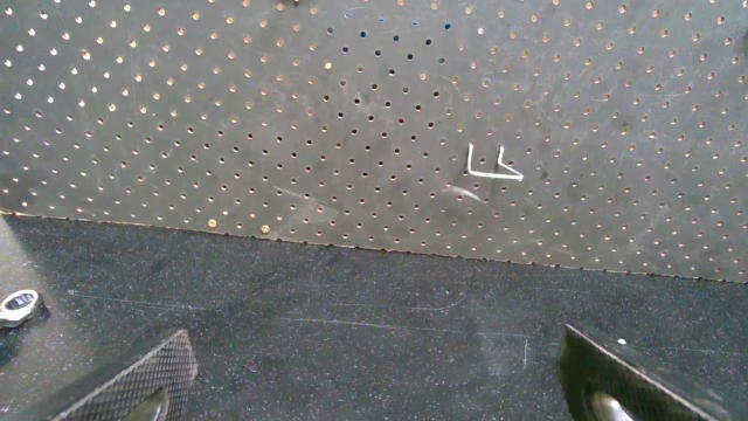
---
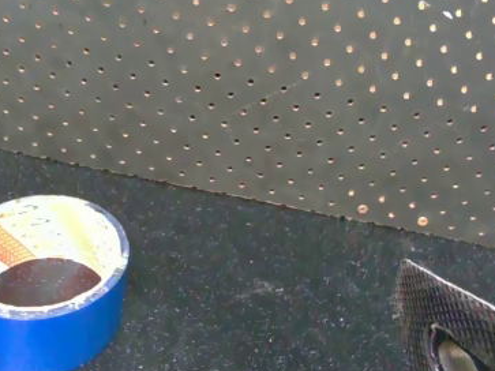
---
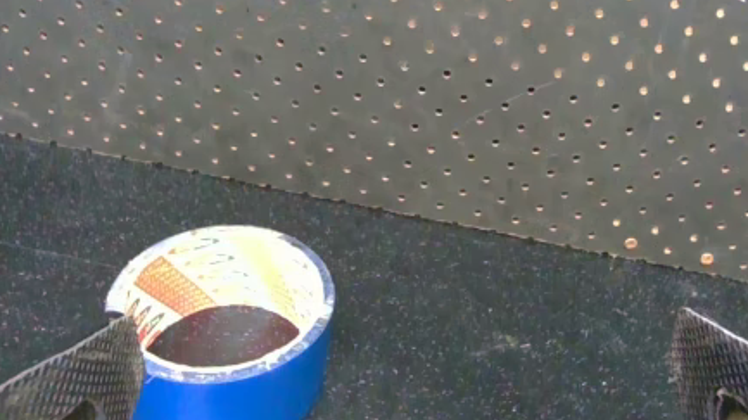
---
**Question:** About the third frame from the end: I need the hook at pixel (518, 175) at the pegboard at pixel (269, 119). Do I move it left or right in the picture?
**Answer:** left

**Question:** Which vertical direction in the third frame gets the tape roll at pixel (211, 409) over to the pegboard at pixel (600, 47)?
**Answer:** up

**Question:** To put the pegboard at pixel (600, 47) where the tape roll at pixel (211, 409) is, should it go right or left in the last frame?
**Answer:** left

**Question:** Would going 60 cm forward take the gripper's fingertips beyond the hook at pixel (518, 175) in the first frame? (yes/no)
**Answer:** yes

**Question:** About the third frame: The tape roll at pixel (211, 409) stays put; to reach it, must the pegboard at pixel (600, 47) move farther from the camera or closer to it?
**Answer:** closer

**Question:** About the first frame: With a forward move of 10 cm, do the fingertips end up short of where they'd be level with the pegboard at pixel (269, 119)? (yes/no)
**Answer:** yes

